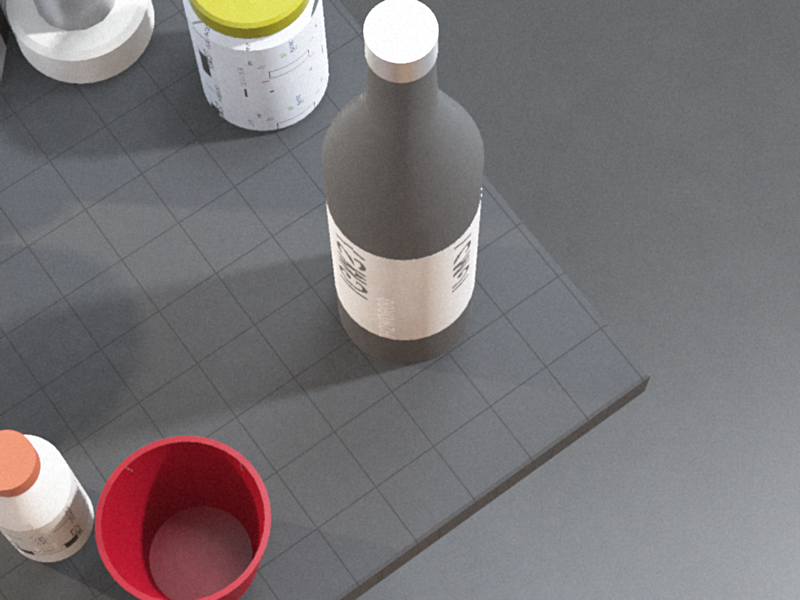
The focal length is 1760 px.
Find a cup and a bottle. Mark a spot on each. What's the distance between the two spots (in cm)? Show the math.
Cup: pixel (183, 521), depth ≈ 94.4 cm
Bottle: pixel (41, 499), depth ≈ 86.1 cm
Difference across the image ≈ 6.3 cm
Depth difference = 94.4 - 86.1 = 8.3 cm
Total distance = √(difference across the image² + depth difference²) = √(6.3² + 8.3²) = 10.4 cm
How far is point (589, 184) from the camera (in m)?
1.936
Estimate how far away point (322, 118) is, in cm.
103.7
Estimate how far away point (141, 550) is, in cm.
92.4
